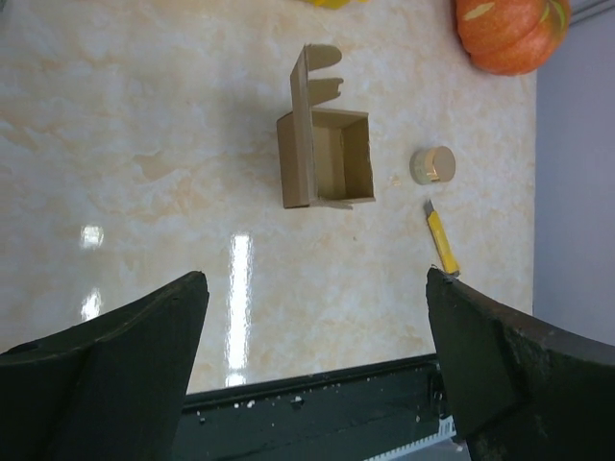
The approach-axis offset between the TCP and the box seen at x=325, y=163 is 32 cm.
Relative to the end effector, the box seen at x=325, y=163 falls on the right.
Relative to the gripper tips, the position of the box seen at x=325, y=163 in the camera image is higher.
